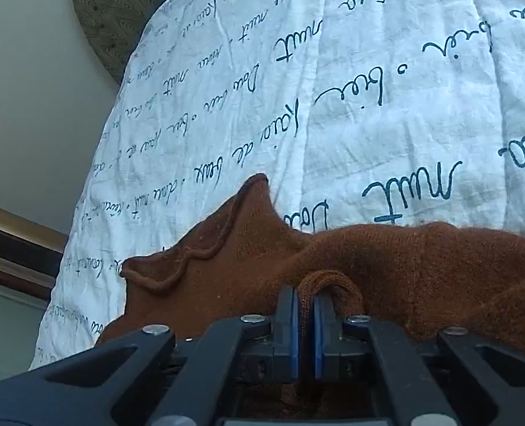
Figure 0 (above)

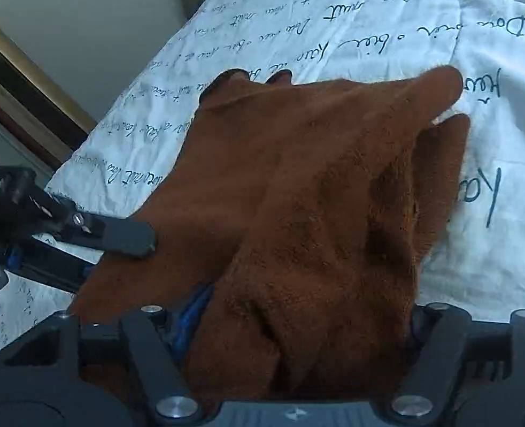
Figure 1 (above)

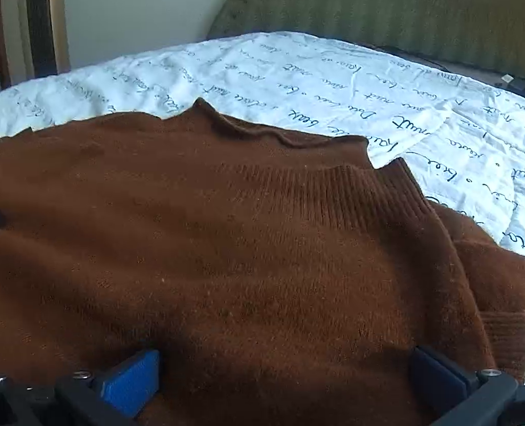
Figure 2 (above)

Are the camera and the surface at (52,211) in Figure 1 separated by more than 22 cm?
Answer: Nope
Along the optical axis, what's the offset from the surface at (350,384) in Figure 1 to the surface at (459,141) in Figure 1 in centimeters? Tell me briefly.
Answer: by 2.4 cm
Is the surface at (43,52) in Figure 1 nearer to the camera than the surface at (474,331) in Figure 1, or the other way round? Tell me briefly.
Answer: The surface at (474,331) in Figure 1.
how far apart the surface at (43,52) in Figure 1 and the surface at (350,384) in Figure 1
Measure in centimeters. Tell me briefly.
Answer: Looks like 135.7 cm.
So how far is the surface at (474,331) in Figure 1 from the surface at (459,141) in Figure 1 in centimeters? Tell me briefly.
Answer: Approximately 8.5 cm.
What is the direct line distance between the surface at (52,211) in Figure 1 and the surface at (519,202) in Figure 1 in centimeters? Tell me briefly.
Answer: Close to 19.4 cm.
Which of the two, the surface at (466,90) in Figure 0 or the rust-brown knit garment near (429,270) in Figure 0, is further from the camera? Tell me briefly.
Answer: Probably the surface at (466,90) in Figure 0.
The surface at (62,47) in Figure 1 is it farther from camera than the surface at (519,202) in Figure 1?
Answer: Yep
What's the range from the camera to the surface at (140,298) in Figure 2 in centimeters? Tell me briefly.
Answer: Depth: 15.0 cm.
